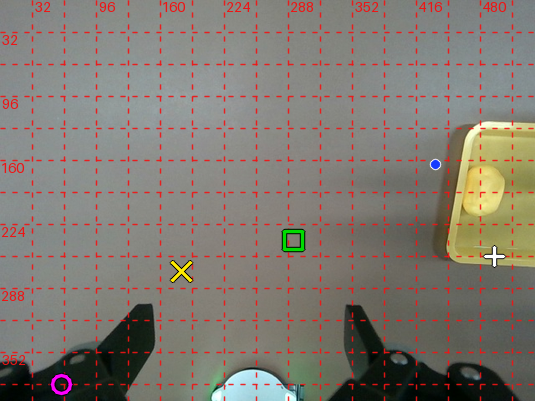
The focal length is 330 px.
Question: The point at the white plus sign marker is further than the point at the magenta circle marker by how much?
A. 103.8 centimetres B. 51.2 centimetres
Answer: B.

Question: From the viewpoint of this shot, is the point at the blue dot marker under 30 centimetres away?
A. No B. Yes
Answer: A.

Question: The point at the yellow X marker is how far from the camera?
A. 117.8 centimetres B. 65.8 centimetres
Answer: B.

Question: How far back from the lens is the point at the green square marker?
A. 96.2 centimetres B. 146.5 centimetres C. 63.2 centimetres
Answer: C.

